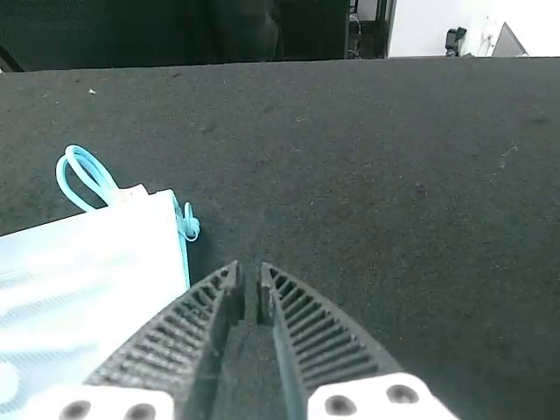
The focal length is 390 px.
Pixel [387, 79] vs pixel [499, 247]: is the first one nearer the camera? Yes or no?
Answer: No.
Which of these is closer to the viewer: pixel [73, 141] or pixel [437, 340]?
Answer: Pixel [437, 340].
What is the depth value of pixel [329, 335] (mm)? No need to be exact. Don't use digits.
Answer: Ninety-eight millimetres.
